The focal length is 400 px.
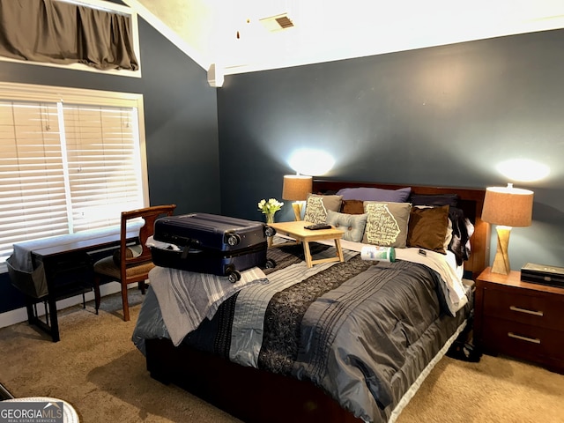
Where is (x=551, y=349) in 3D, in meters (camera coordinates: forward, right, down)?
(2.59, 1.73, 0.88)

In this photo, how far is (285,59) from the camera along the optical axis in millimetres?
4199

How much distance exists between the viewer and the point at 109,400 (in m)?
2.38

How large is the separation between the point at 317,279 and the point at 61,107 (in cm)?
283

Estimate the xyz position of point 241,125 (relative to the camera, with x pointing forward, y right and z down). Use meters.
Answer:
(4.75, -0.48, -1.01)

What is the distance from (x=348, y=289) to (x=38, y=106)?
3.05 m

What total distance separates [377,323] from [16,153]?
3.17 metres

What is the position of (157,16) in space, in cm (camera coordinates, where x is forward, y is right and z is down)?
(411, -127, -199)

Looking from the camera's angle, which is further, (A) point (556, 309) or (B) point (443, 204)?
(B) point (443, 204)

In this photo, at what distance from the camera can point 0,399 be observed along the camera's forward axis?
4.02 feet

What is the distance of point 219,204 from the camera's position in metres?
5.15

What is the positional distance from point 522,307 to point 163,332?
2295 millimetres

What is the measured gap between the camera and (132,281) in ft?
11.2

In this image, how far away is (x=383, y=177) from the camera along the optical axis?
3.72 m

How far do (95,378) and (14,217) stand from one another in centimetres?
167

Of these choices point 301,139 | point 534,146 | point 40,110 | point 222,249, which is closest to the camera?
point 222,249

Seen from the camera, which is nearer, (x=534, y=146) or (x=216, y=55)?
(x=534, y=146)

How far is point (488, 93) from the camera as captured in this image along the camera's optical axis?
122 inches

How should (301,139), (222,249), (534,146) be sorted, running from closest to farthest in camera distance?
(222,249) < (534,146) < (301,139)

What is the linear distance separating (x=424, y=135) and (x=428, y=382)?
1.97 metres

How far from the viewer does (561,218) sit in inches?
113

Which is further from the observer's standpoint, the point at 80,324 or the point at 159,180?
the point at 159,180

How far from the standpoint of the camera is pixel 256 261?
7.98ft
